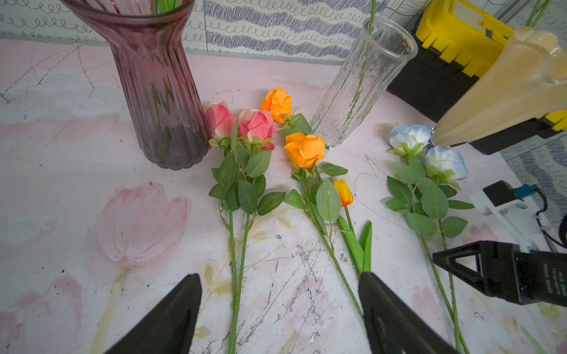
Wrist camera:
i need the depth for point (x=492, y=72)
[a] 155.2 cm
[b] 32.7 cm
[c] 71.2 cm
[b]
i need the depth for point (x=119, y=113)
[a] 72.3 cm
[b] 157.8 cm
[c] 33.2 cm
[d] 344.2 cm
[c]
i need the depth for point (x=343, y=154)
[a] 41.5 cm
[b] 22.1 cm
[a]
i need the depth for point (x=471, y=188)
[a] 46.5 cm
[b] 24.1 cm
[a]
